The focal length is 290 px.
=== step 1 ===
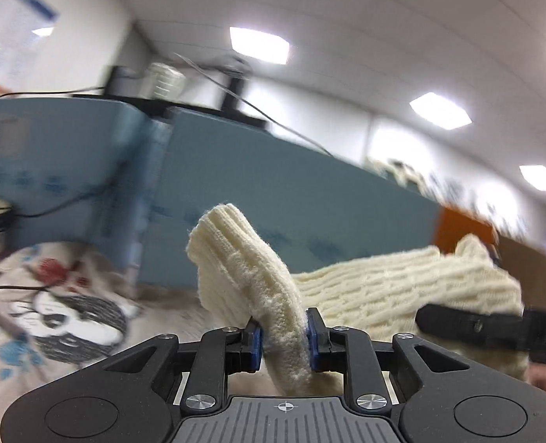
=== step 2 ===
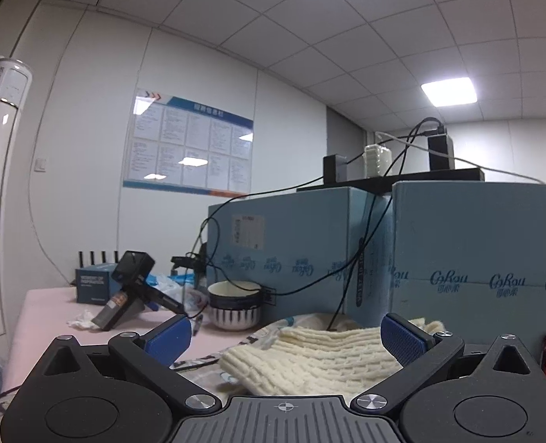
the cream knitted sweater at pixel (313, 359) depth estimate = 33.8 cm
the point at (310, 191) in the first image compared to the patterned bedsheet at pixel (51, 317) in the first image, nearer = The patterned bedsheet at pixel (51, 317) in the first image
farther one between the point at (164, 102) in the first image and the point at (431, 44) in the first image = The point at (431, 44) in the first image
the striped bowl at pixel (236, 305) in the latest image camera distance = 53.8 cm
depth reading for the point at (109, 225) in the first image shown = 39.4 cm
